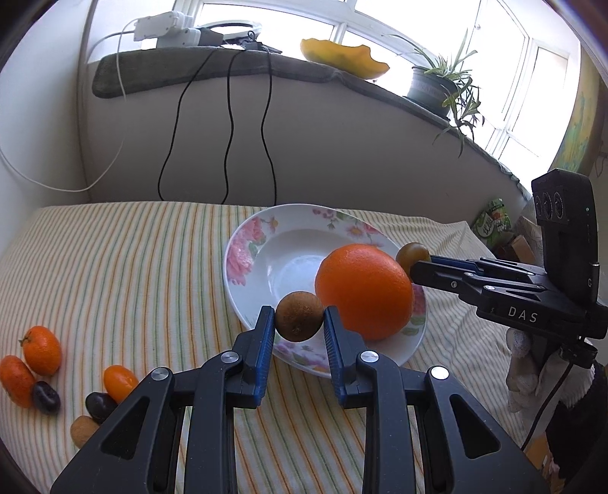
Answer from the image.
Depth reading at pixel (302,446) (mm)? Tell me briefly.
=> Close to 109 mm.
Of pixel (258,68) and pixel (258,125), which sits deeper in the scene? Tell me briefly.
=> Probably pixel (258,125).
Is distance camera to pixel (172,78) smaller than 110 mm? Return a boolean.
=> False
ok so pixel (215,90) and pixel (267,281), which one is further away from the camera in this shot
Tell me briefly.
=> Pixel (215,90) is farther.
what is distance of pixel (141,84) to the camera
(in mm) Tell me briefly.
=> Roughly 231 mm.
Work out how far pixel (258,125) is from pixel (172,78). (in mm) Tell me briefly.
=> About 171 mm apart.
